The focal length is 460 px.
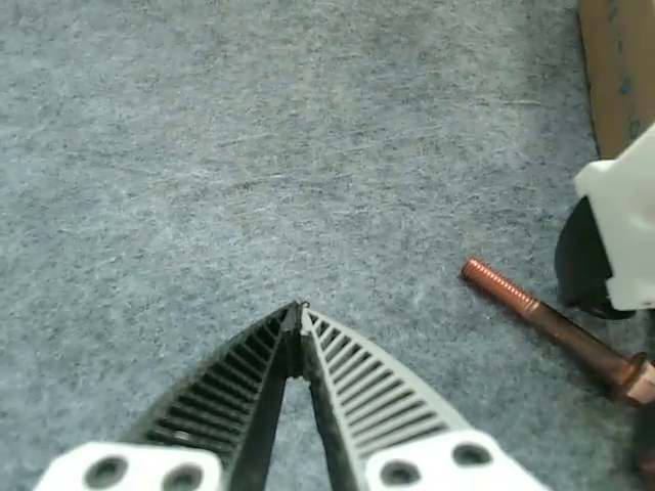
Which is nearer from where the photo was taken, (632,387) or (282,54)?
(632,387)

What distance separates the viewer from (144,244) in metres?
0.194

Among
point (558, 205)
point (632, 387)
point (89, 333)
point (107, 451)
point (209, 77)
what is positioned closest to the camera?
point (107, 451)

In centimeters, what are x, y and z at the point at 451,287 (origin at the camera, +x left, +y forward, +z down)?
(-4.9, 18.3, 1.7)

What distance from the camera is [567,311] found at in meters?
0.178

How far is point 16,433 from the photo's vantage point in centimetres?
16.1

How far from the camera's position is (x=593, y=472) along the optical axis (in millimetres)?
153

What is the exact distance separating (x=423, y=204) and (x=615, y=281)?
83mm

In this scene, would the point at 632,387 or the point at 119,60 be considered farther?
the point at 119,60

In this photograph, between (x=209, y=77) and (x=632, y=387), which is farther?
(x=209, y=77)

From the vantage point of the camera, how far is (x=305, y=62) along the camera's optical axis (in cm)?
24.1

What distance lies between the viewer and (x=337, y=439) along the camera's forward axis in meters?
0.087

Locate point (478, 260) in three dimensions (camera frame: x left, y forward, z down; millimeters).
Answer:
(-60, 183, 6)

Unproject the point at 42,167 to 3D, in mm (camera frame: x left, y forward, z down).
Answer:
(131, 214, -36)

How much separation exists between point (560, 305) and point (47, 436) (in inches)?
7.59

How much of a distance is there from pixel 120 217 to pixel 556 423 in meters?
0.188

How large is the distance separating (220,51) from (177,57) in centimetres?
2.3

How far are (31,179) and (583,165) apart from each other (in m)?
0.250

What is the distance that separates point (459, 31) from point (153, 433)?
247 millimetres

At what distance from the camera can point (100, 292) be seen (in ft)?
0.606

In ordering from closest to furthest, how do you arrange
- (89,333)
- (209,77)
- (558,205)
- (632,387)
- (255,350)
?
1. (255,350)
2. (632,387)
3. (89,333)
4. (558,205)
5. (209,77)

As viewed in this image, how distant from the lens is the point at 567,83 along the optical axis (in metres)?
0.233

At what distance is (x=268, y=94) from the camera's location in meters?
0.232
